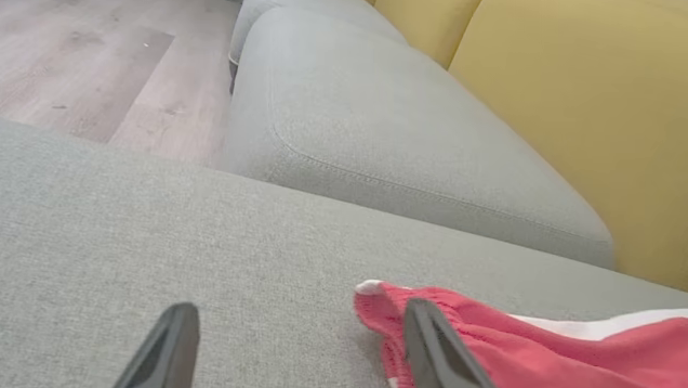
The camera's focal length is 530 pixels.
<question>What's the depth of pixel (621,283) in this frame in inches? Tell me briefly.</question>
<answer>The depth is 20.8 inches.</answer>
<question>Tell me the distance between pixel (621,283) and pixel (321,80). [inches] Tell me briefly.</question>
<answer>~21.9 inches</answer>
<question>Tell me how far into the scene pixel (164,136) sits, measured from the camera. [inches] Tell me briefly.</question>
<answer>About 55.1 inches.</answer>
